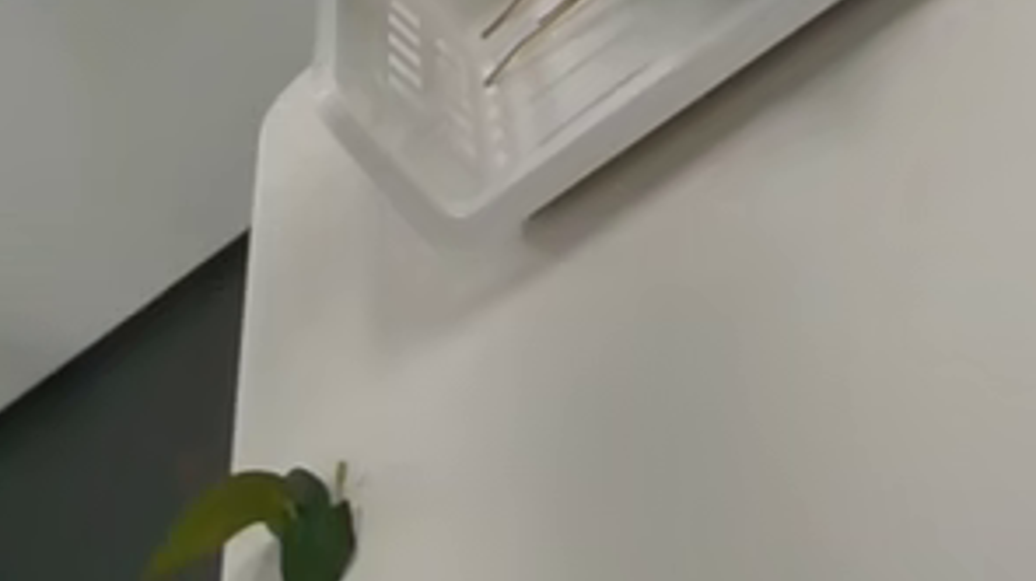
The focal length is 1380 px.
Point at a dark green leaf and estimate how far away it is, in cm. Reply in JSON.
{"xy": [232, 505], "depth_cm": 60.1}
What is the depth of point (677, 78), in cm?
61.9
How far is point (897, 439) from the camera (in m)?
0.441
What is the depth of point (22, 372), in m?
2.928
